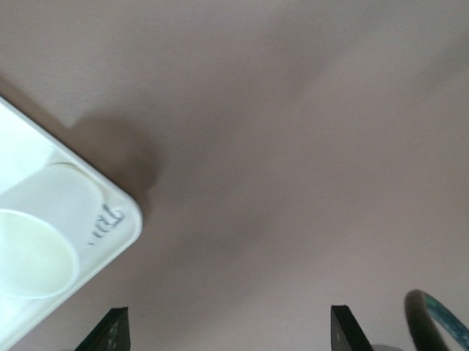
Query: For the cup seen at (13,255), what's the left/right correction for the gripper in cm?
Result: 15.8 cm to the left.
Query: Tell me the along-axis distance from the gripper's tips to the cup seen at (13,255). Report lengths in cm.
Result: 7.9 cm.
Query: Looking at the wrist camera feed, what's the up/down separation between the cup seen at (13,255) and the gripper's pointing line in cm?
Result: 0.2 cm up.
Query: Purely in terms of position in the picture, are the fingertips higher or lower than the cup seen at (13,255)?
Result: Lower.
